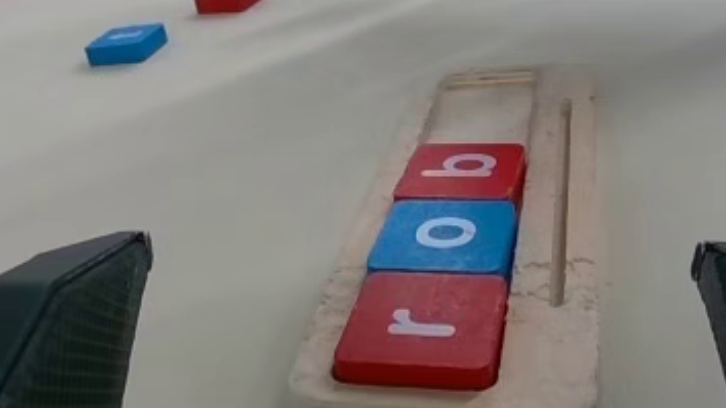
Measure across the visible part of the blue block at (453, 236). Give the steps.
True size ≈ 2.9 cm
Edges: (381, 234), (514, 239)
Size in the image = √((514 - 381)² + (239 - 234)²) = 133 px
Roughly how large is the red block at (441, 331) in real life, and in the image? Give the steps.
True size ≈ 2.9 cm
Edges: (345, 326), (501, 335)
Size in the image = √((501 - 345)² + (335 - 326)²) = 156 px
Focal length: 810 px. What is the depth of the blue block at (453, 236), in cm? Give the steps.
Depth = focal length × true size / size in the image = 810 × 2.9 / 133 = 17.7 cm
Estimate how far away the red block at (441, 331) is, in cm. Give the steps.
Depth = focal length × true size / size in the image = 810 × 2.9 / 156 = 15.1 cm
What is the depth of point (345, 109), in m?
0.28
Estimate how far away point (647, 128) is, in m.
0.23
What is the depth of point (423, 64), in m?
0.30
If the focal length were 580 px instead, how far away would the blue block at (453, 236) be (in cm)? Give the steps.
Depth = focal length × true size / size in the image = 580 × 2.9 / 133 = 12.6 cm
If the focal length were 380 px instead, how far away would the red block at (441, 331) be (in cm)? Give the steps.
Depth = focal length × true size / size in the image = 380 × 2.9 / 156 = 7.1 cm
